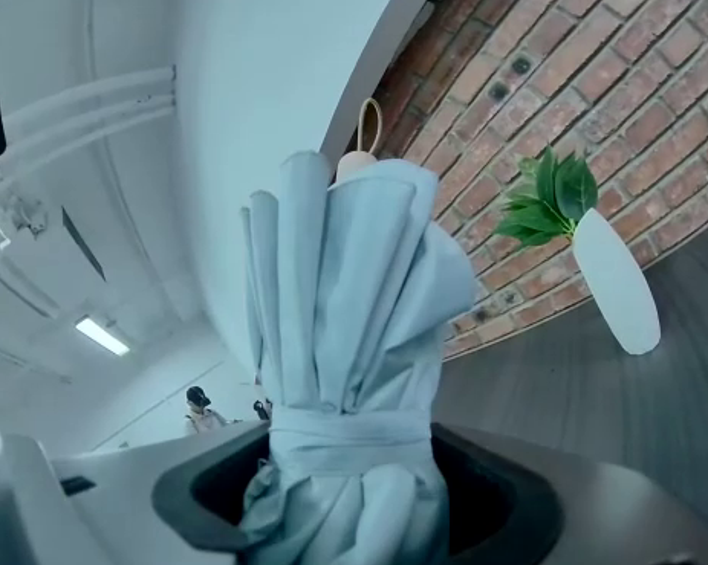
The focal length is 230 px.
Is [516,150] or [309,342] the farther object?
[516,150]

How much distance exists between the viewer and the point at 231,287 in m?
1.71

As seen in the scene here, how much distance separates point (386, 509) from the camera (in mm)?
57

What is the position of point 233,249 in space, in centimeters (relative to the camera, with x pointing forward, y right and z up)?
(131.1, -72.6, 21.1)

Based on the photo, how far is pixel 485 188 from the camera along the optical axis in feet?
1.52

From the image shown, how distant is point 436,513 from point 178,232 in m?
3.13

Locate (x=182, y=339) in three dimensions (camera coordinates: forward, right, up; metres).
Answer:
(3.427, -3.017, -0.937)

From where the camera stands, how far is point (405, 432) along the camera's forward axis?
80 mm

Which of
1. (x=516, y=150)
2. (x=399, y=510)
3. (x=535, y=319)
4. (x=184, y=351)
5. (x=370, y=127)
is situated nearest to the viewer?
(x=399, y=510)

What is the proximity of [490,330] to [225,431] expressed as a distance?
0.67 metres

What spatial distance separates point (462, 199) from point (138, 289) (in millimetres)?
3612

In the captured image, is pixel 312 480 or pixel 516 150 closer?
pixel 312 480

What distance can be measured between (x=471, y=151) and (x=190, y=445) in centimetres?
61.0

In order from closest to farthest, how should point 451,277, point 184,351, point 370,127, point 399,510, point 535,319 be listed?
1. point 399,510
2. point 451,277
3. point 535,319
4. point 370,127
5. point 184,351

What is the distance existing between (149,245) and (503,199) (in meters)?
3.12

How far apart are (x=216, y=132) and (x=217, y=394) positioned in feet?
12.35

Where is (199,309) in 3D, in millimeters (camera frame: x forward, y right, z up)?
(3732, -2812, -429)

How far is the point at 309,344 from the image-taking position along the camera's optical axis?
0.08 metres

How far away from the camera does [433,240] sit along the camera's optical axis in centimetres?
9.4

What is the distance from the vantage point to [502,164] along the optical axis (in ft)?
1.37

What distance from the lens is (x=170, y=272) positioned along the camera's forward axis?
2.65 metres

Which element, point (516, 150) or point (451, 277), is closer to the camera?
point (451, 277)

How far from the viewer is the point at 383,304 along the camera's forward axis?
87 mm
